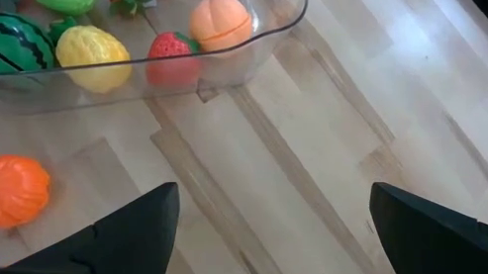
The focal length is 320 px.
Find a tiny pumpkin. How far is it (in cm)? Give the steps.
Pixel: (5, 188)
Edges: (6, 155), (6, 228)
Apparent span = 228 − 155 = 73 px
Real span ≈ 5.0 cm
Distance = focal length × real span / apparent span = 320 × 5.0 / 73 = 21.9 cm
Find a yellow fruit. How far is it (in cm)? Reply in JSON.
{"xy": [89, 46], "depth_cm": 23.7}
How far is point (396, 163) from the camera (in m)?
0.321
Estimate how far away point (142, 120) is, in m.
0.281
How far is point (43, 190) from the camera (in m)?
0.231
